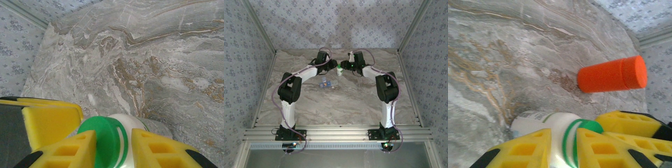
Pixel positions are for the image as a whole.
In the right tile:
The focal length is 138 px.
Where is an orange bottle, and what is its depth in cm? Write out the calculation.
Location: (610, 74)
Edges: (576, 78), (646, 71)
Size in the image = √((646 − 576)² + (78 − 71)²) = 70 px
Physical size ≈ 11.8 cm
Depth = focal length × physical size ÷ size in the image = 138 × 11.8 ÷ 70 = 23.3 cm
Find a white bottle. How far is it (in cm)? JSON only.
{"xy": [556, 120], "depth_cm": 11.9}
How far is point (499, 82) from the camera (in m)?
0.169
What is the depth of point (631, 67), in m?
0.194
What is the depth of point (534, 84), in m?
0.203
